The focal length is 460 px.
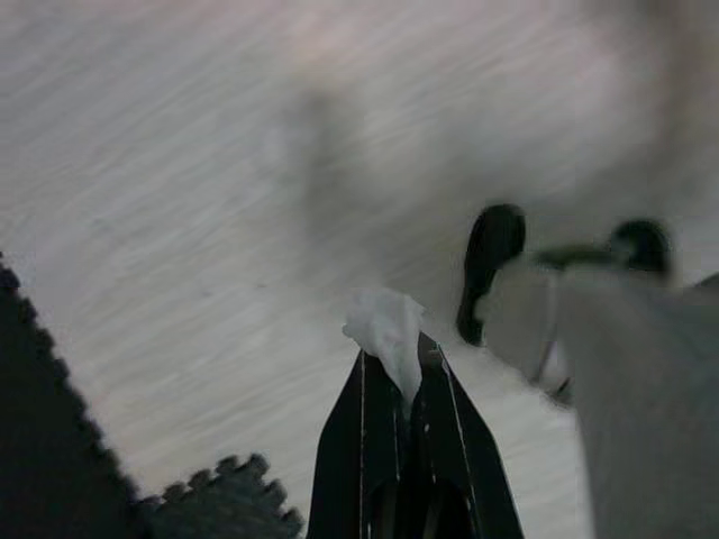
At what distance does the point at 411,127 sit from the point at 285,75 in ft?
0.549

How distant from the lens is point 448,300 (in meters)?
0.583

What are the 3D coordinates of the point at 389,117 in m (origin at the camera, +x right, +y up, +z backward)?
(0.031, 0.184, -0.556)

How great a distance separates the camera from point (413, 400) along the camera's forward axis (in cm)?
7.9

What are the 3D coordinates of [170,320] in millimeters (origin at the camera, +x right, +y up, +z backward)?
(-263, -71, -620)

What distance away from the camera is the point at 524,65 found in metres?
0.533

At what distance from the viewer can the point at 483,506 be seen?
0.066m

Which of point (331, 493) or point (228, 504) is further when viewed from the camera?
point (228, 504)

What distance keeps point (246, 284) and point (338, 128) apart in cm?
23.4

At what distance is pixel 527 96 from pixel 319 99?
9.79 inches

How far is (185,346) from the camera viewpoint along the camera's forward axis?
24.50 inches

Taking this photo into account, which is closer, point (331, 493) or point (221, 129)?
point (331, 493)

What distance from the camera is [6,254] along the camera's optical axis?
2.082 feet

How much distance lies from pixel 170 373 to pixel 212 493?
188 millimetres

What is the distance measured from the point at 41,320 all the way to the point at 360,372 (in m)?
0.717

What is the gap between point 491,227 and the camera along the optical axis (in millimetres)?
566

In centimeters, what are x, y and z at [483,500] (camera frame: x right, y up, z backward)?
(1.7, -3.4, -6.6)

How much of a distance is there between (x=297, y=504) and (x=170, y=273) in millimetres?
371

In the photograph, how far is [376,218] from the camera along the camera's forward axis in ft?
1.891

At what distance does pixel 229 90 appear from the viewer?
569 mm

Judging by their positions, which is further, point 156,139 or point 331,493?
point 156,139
